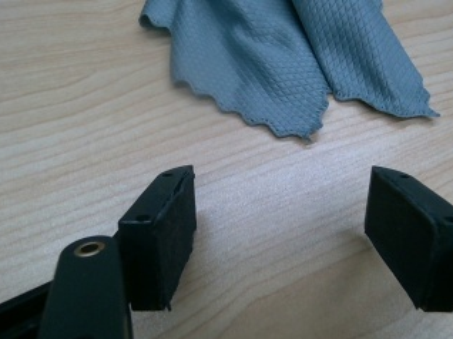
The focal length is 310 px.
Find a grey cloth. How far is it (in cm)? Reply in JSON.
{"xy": [268, 53], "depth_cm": 14.3}
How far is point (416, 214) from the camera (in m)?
0.07
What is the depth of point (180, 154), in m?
0.12
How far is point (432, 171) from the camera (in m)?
0.12
